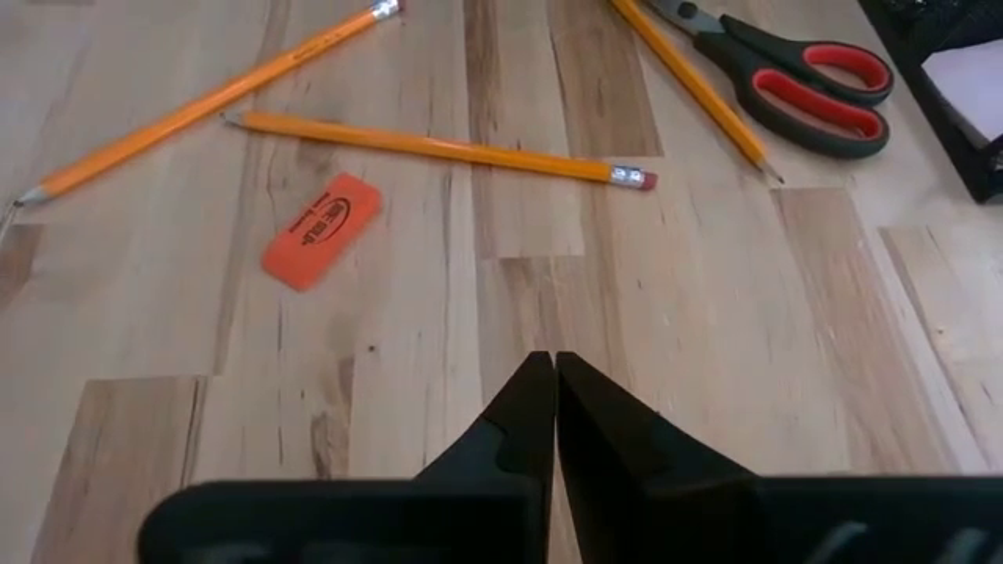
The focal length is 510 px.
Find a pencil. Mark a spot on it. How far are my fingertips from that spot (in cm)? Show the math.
Where the fingertips would meet: at (560, 369), depth ≈ 10.9 cm
Pencil: at (629, 177), depth ≈ 21.4 cm
Forward = object depth − fingertip depth = 21.4 − 10.9 = 10.5 cm
Right of the fingertips ≈ 3.9 cm
Down from the fingertips ≈ -6.3 cm
Total distance = √(forward² + right² + down²) = √(10.5² + 3.9² + (-6.3)²) = 12.9 cm
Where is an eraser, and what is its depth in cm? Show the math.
Location: (315, 240)
Edges: (279, 278), (363, 183)
Size in the image = √((363 − 279)² + (278 − 183)²) = 127 px
Actual size ≈ 4.9 cm
Depth = focal length × actual size / size in the image = 510 × 4.9 / 127 = 19.7 cm
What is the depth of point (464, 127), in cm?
22.6
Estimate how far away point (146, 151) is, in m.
0.208
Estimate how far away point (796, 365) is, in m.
0.188
